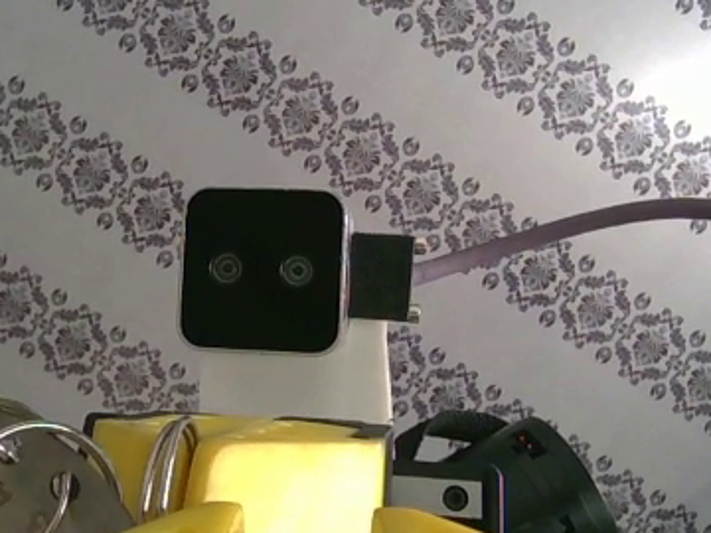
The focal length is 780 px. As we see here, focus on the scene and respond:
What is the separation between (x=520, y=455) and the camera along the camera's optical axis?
26.0 centimetres

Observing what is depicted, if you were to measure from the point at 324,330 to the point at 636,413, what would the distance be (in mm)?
573

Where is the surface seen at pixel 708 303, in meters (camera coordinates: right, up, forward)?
(0.299, -0.031, 0.682)

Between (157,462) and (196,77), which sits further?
(196,77)

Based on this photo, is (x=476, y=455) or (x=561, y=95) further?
(x=561, y=95)

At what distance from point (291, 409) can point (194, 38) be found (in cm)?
49.3

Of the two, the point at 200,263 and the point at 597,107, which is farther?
the point at 597,107

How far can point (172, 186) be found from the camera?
638 mm

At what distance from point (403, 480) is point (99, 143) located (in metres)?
0.519

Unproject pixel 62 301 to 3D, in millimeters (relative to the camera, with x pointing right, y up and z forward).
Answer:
(-251, -30, 649)

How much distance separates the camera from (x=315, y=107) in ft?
2.079

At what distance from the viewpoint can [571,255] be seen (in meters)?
0.669

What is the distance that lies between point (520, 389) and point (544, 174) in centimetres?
18.6

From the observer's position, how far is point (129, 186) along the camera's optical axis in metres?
0.636

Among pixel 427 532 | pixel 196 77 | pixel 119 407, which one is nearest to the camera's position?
pixel 427 532

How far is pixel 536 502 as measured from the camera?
0.823 feet

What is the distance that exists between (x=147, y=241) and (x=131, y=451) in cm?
55.1

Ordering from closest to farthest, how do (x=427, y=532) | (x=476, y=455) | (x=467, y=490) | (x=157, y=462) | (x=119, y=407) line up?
(x=427, y=532) → (x=157, y=462) → (x=467, y=490) → (x=476, y=455) → (x=119, y=407)

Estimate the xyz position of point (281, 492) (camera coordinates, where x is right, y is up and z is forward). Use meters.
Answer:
(-0.011, -0.032, 0.110)

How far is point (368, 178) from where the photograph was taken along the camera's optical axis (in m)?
0.646

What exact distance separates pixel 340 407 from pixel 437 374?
1.621ft

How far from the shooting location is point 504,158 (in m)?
0.649

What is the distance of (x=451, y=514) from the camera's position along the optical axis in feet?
0.602
